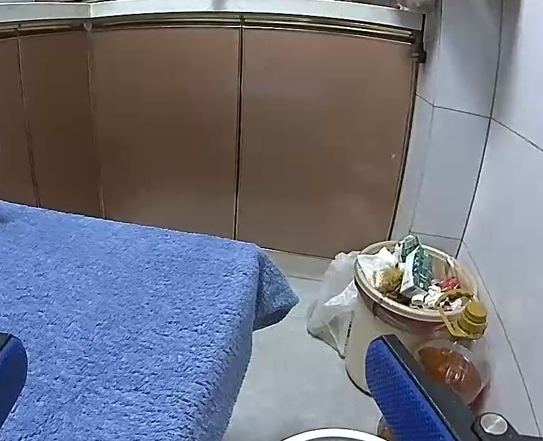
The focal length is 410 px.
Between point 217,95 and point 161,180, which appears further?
point 161,180

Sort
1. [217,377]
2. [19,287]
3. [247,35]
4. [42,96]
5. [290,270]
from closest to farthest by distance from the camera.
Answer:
[217,377] < [19,287] < [42,96] < [247,35] < [290,270]

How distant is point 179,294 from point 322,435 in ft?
0.890

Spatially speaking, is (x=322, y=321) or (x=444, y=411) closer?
(x=444, y=411)

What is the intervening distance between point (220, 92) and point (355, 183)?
43.6cm

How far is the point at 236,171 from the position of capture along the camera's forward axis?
3.736ft

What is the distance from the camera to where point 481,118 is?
0.800 m

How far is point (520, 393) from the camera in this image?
514 mm

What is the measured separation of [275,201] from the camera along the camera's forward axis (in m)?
1.157

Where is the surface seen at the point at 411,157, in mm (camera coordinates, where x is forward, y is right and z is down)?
(1008, 367, -160)

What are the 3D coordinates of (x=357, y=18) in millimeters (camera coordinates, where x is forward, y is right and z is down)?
(903, 230, -489)

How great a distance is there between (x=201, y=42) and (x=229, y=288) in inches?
31.88

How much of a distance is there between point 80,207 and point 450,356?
105.2cm

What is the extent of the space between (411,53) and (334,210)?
48.0 centimetres

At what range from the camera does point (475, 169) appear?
851 mm

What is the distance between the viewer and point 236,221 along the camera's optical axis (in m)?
1.205

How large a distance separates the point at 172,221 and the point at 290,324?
48.4 centimetres

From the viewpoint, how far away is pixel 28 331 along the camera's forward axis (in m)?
0.312

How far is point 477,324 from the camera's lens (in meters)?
0.588

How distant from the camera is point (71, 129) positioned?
1021 millimetres

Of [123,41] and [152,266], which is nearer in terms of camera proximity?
[152,266]

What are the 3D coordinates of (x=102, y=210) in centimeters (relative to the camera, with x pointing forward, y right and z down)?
(125.3, -55.1, -3.2)

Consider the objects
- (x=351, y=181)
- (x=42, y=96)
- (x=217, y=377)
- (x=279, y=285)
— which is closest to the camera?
(x=217, y=377)
